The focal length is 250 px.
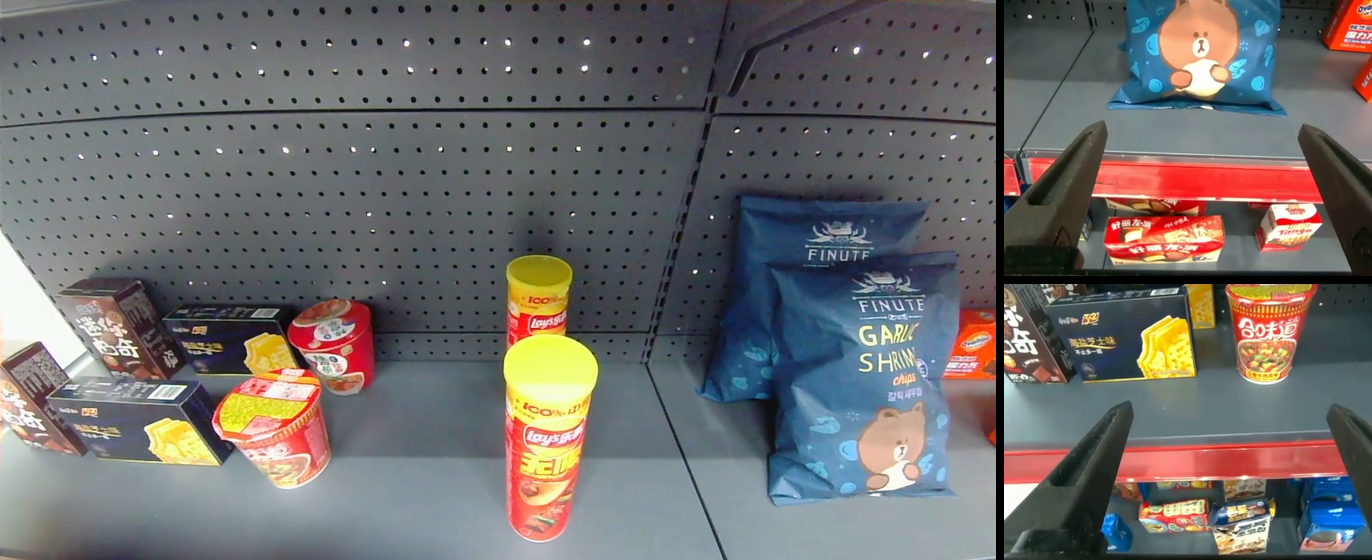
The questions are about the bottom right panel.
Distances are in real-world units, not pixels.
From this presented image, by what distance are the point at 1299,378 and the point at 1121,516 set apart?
0.517 metres

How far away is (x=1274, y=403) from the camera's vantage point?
282mm

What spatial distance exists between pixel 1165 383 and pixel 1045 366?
6.26 inches

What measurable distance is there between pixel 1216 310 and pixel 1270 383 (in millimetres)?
197

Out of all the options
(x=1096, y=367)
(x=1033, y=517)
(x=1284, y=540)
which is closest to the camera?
(x=1033, y=517)

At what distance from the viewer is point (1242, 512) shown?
44.5 centimetres

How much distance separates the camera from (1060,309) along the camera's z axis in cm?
28.9

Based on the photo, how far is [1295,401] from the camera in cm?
28.2

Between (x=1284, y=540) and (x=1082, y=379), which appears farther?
(x=1284, y=540)

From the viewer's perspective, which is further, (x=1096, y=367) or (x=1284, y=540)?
(x=1284, y=540)

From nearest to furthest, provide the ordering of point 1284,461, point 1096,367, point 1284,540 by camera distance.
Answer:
point 1284,461, point 1096,367, point 1284,540

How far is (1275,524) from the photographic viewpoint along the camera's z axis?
22.08 inches

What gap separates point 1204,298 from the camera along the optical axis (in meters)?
0.402

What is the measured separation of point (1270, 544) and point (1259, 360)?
0.433 metres

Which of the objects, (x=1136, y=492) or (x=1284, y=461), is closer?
(x=1284, y=461)

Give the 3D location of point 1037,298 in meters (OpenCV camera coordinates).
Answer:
(-0.175, -0.143, 0.308)

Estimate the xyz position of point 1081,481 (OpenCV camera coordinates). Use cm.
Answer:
(-3.3, 1.9, 8.1)

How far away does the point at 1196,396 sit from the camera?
309 millimetres

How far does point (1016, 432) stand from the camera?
302mm

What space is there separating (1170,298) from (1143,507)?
429 mm

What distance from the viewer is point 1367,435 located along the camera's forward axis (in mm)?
92

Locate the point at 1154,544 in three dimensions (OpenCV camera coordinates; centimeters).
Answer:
(-7.4, 27.5, 56.8)

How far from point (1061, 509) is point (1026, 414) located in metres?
0.301
